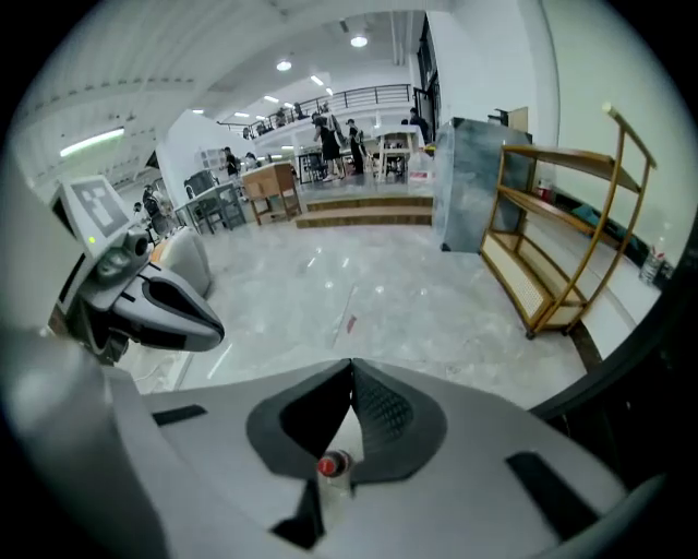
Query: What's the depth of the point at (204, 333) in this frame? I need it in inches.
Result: 4.6
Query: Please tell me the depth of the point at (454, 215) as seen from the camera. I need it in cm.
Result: 89.8
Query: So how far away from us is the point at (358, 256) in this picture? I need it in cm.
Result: 112.0
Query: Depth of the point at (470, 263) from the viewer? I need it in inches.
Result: 35.9
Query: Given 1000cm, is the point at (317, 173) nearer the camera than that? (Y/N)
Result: Y
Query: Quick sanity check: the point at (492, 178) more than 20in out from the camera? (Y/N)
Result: Y
